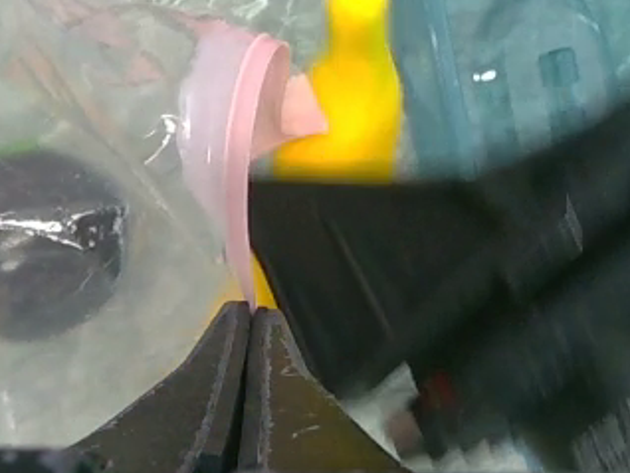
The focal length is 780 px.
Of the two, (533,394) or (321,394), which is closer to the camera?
(321,394)

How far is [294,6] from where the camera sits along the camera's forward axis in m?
0.358

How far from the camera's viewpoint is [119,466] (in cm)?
7.4

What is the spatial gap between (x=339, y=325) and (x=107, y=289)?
0.521 ft

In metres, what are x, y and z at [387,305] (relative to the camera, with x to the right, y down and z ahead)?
(0.017, 0.017, 0.188)

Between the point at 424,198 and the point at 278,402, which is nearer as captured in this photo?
the point at 278,402

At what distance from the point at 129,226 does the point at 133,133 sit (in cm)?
4.0

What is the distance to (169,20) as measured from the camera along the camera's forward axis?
0.327 m

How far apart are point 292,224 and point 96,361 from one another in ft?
0.489

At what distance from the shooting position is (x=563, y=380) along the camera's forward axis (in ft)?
0.551

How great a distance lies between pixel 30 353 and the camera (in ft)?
1.011

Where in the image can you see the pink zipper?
(220,131)

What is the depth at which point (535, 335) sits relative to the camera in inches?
6.56

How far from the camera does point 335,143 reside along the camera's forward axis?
21.7cm

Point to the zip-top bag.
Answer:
(52,12)

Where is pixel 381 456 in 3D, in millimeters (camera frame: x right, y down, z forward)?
(7, 23, 80)

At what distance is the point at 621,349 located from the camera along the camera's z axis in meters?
0.163

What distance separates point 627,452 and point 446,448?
3.8 centimetres

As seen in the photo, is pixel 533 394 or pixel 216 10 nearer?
pixel 533 394
